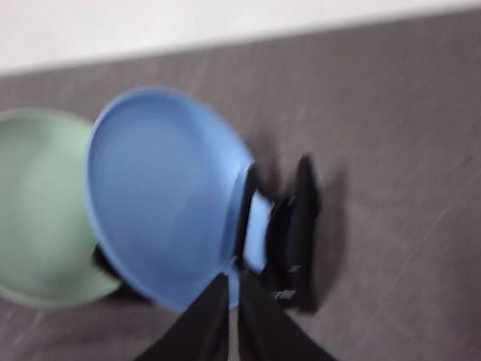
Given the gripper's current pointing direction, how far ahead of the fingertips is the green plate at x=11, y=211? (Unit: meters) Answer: It's 0.271 m.
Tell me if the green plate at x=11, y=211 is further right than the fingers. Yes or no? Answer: no
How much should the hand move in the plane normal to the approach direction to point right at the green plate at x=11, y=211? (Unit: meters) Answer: The gripper should go 0.209 m left and 0.101 m down.
